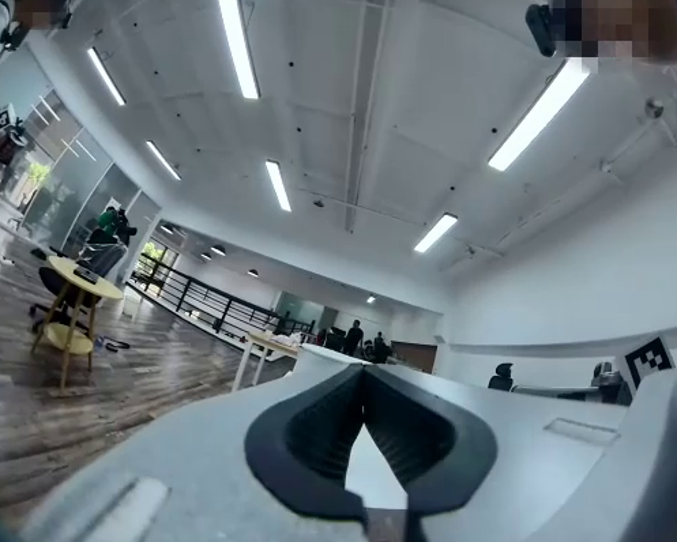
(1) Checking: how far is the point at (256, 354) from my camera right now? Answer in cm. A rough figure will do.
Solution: 395 centimeters from the camera.
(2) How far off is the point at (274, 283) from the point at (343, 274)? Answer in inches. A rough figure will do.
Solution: They're about 91 inches apart.
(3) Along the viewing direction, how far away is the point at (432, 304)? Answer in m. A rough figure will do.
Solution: 4.27 meters from the camera.
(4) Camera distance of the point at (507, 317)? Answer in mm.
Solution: 2500 millimeters, roughly.
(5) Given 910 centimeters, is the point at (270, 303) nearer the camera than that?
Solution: yes
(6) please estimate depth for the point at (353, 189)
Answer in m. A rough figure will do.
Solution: Maybe 3.29 meters.
